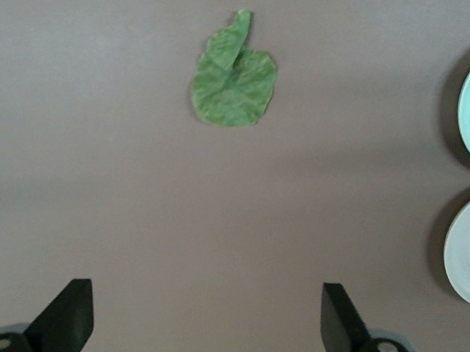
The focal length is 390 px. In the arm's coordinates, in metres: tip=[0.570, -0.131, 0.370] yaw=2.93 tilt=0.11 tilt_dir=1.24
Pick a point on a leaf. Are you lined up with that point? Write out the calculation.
Leaf: at (232, 87)
Going straight down, the gripper lands at: (227, 148)
Offset right in the image ≈ 0.008 m
Offset up in the image ≈ 0.081 m
Image right, in the arm's axes = (cos(yaw), sin(yaw)) = (cos(2.93), sin(2.93)) = (-0.978, 0.210)
Image up, in the arm's axes = (-sin(yaw), cos(yaw)) = (-0.210, -0.978)
Move = offset right · image right + offset up · image up = 0.008 · (-0.978, 0.210) + 0.081 · (-0.210, -0.978) = (-0.025, -0.078) m
New position = tip + move = (0.570, -0.131) + (-0.025, -0.078) = (0.545, -0.209) m
Length of the move = √((-0.025)² + (-0.078)²) = 0.082 m
Lined up (within 0.02 m)? 0.082 ≥ 0.02, so no
